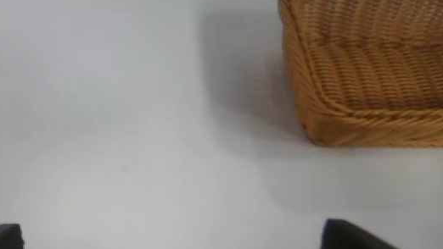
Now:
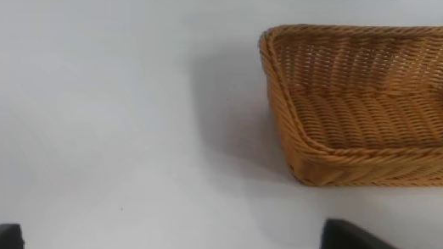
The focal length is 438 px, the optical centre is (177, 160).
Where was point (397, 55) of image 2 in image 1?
[426, 1]
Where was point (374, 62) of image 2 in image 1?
[401, 8]
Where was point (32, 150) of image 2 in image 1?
[28, 102]
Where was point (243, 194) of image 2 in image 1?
[251, 153]
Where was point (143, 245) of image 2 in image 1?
[146, 206]
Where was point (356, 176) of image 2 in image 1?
[373, 138]
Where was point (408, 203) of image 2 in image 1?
[425, 165]
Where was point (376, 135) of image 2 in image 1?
[396, 92]
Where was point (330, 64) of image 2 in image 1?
[352, 11]
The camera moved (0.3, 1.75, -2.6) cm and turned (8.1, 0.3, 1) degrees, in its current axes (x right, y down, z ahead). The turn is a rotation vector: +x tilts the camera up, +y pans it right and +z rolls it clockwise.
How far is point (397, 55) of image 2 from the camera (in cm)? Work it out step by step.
Same point in image 1: (426, 1)
Lens distortion: small
Corrected for the turn = (426, 1) rotated by (-8.1, -0.3, -1) degrees = (411, 64)
Parallax in x = 411 − 397 = 14 px
Pixels from centre = 411 − 177 = 234 px
Depth = (focal length × move right − pixels from centre × move ahead) / parallax = (438 × 0.3 − 234 × (-2.6)) / 14 = (131.4 − (-608.4)) / 14 = 739.8 / 14 = 52.8 cm
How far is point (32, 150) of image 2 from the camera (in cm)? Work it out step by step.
Same point in image 1: (28, 102)
Lens distortion: small
Corrected for the turn = (28, 102) rotated by (-8.1, -0.3, -1) degrees = (26, 167)
Parallax in y = 167 − 150 = 17 px
Pixels from centre = 167 − 160 = 7 px
Depth = (focal length × move down − pixels from centre × move ahead) / parallax = (438 × 1.75 − 7 × (-2.6)) / 17 = (766.5 − (-18.2)) / 17 = 784.7 / 17 = 46.2 cm
